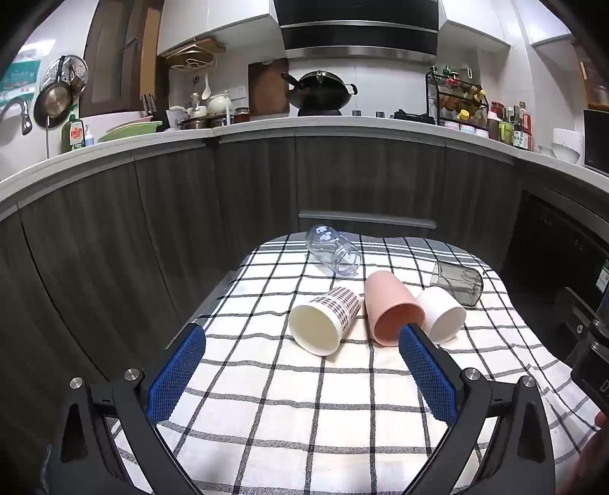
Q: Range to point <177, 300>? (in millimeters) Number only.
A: 791
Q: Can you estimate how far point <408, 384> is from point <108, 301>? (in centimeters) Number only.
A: 70.6
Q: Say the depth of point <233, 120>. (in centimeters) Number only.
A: 118.2
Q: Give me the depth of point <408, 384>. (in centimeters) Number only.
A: 22.5
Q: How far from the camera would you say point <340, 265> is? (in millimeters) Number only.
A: 426
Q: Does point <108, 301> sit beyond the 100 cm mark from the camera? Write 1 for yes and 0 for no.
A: 0
